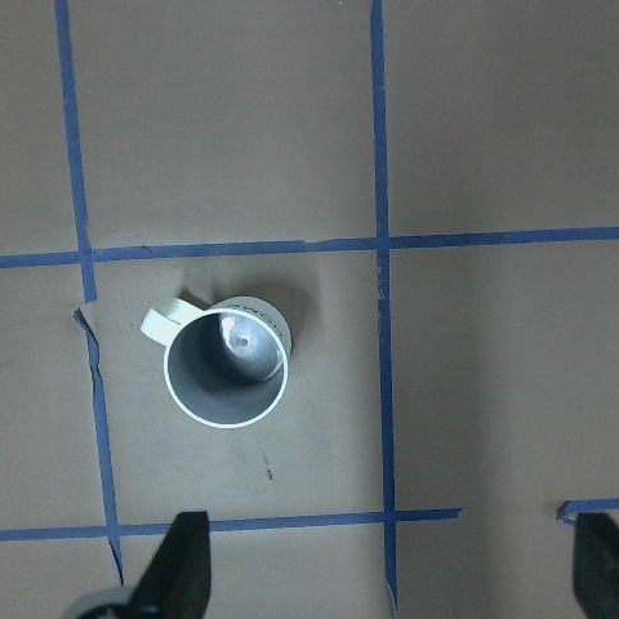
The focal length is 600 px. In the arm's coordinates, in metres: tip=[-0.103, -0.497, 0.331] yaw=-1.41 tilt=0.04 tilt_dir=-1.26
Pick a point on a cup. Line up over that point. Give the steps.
Cup: pixel (227, 348)
Spot straight below the gripper: (344, 337)
Gap right in the image ≈ -0.097 m
Gap up in the image ≈ -0.007 m
Image right, in the arm's axes = (cos(yaw), sin(yaw)) = (cos(-1.41), sin(-1.41)) = (0.160, -0.987)
Image up, in the arm's axes = (-sin(yaw), cos(yaw)) = (0.987, 0.160)
Move = gap right · image right + gap up · image up = -0.097 · (0.160, -0.987) + (-0.007) · (0.987, 0.160) = (-0.022, 0.095) m
Target = tip + move = (-0.103, -0.497) + (-0.022, 0.095) = (-0.125, -0.402) m
Length of the move = √((-0.022)² + 0.095²) = 0.098 m
Lined up before moving (within 0.02 m)? 0.098 ≥ 0.02, so no
